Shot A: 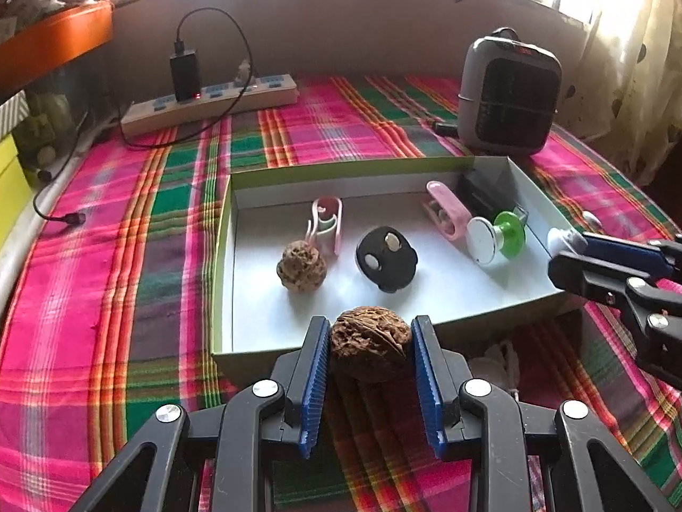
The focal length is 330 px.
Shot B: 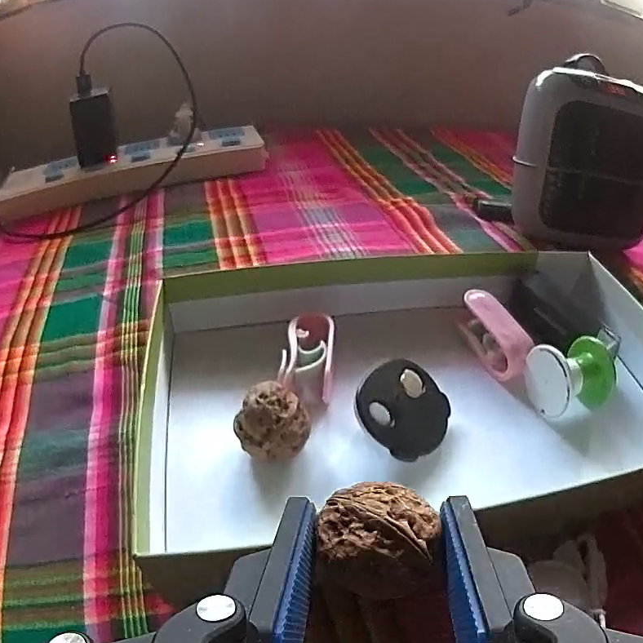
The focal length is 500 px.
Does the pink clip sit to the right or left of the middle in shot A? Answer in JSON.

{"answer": "right"}

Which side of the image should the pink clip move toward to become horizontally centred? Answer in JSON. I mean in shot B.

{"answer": "left"}

